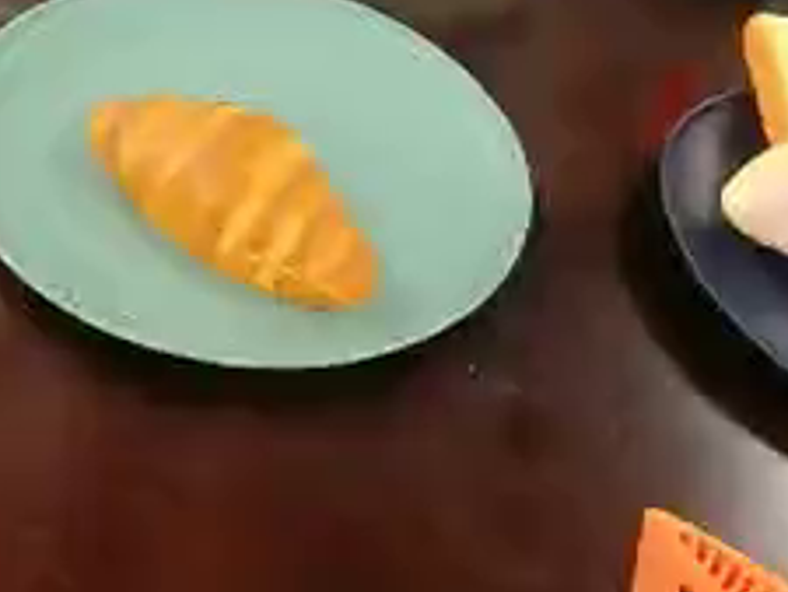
Input: Guess the length of the golden croissant. A rough figure will do.
Output: Looks like 5in.
Input: How wide is the golden croissant from the gripper's point of view? A rough figure will do.
Output: Close to 3in.
Input: Estimate depth: the golden croissant. A rough figure will do.
Output: I'd say 13in.
Input: Camera distance of the round green plate? A rough figure will do.
Output: Looks like 13in.
